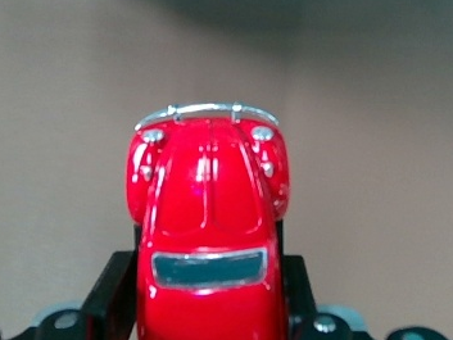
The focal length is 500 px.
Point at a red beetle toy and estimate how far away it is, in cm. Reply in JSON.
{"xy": [207, 166], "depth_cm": 13.5}
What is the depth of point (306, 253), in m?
0.270
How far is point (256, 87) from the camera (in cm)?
25.7
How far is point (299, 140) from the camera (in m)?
0.264
